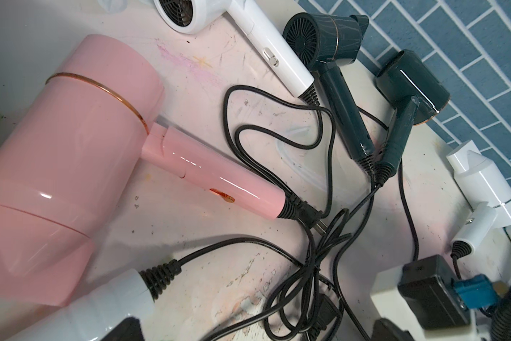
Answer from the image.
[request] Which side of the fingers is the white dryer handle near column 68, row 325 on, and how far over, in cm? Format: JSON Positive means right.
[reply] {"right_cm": -10.6}
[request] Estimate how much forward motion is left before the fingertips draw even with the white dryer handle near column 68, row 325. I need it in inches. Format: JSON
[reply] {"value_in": 1.0}
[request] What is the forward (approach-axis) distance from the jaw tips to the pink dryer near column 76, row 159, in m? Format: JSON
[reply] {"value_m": 0.071}
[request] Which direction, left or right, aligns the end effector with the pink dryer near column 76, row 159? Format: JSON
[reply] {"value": "left"}
